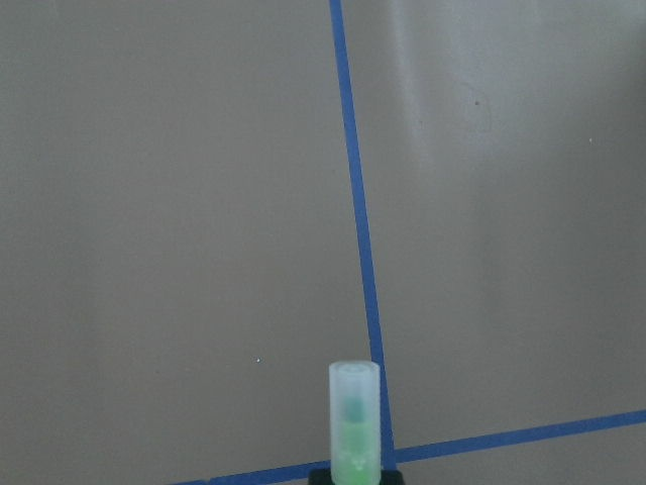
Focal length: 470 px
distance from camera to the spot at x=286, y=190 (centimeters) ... 38.1
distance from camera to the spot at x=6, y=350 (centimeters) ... 32.8
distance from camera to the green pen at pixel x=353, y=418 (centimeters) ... 14.6
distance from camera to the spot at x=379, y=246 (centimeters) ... 38.5
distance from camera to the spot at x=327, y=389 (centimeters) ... 35.8
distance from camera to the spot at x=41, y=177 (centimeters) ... 35.3
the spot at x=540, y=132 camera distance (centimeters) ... 42.9
